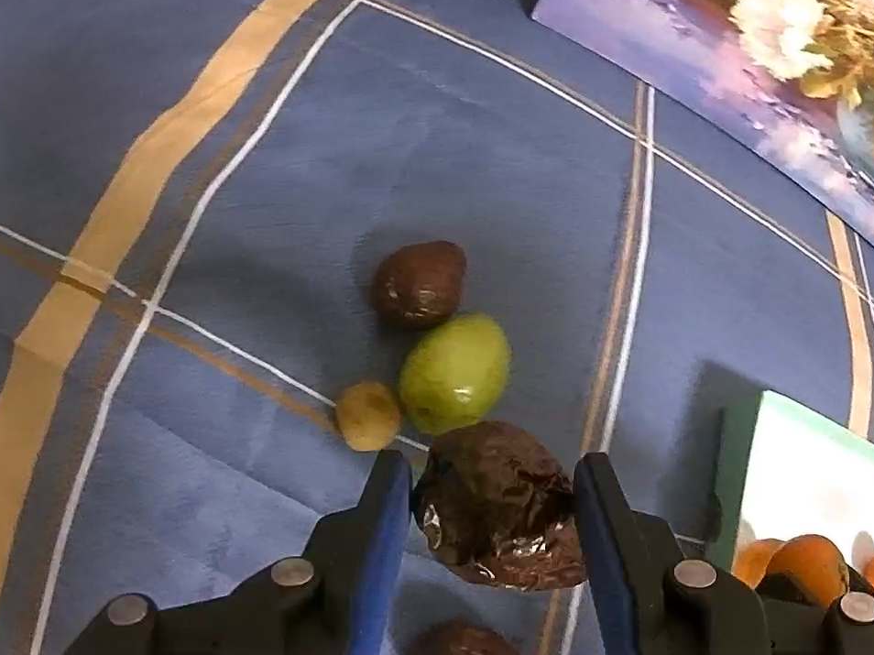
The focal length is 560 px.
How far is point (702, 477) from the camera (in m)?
0.255
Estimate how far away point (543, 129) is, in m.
0.297
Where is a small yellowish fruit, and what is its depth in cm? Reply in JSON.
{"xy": [367, 416], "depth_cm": 18.9}
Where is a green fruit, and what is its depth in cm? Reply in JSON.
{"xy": [456, 372], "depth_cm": 19.4}
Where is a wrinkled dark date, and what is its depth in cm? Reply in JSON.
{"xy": [500, 507], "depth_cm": 11.0}
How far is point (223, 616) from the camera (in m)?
0.063
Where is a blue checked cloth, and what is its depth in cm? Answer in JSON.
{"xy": [19, 150], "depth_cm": 18.1}
